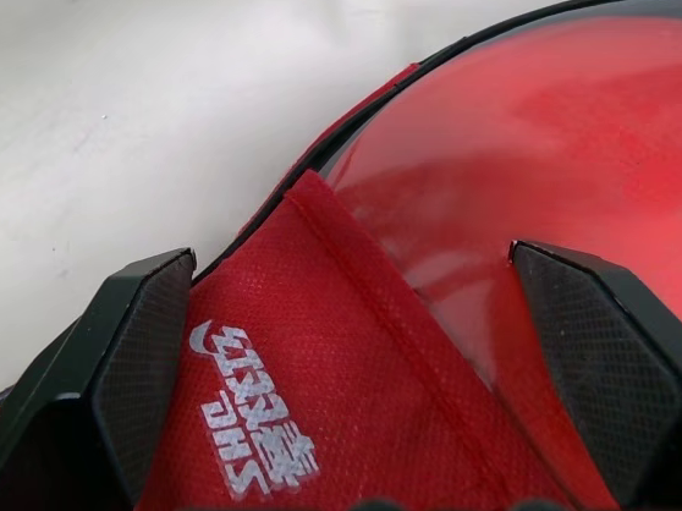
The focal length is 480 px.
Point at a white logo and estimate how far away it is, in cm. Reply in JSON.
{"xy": [256, 416], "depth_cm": 8.7}
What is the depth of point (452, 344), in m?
0.095
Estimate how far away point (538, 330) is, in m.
0.089
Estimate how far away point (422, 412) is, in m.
0.089
